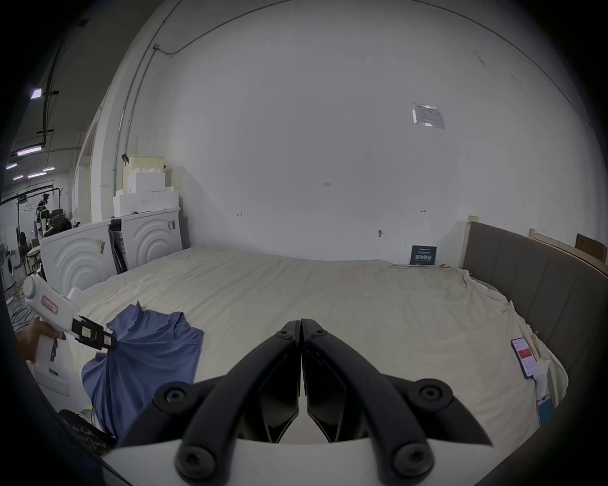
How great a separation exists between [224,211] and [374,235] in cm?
110.7

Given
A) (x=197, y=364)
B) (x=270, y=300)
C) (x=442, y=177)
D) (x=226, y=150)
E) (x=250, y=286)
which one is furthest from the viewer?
(x=226, y=150)

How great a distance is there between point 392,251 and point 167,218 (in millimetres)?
1688

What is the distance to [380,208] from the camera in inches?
39.54

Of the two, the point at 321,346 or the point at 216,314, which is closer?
the point at 321,346

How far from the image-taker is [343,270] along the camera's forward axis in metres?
0.921

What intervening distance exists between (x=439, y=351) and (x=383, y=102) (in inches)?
50.18

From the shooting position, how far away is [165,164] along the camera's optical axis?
140.9 centimetres

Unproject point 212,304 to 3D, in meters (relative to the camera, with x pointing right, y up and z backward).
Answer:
(-0.336, -0.223, -0.579)

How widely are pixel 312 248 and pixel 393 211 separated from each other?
565 millimetres

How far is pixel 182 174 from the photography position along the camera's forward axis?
1.361 metres

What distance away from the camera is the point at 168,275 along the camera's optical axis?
779 millimetres

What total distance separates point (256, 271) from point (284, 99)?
3.763 ft

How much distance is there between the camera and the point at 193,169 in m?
1.312

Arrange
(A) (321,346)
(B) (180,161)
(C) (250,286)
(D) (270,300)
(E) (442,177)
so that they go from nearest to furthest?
(A) (321,346), (D) (270,300), (C) (250,286), (E) (442,177), (B) (180,161)

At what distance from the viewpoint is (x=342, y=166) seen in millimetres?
1007

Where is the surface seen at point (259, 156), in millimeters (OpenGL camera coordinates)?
(-312, 605, -1129)

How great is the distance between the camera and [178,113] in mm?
1231

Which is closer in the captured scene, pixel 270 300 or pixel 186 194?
pixel 270 300

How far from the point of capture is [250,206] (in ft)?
4.048

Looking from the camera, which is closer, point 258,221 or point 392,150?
point 392,150

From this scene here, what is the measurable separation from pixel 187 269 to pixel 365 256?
1.073 metres

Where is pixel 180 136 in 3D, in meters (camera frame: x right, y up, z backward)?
(-1.206, 1.042, -1.281)
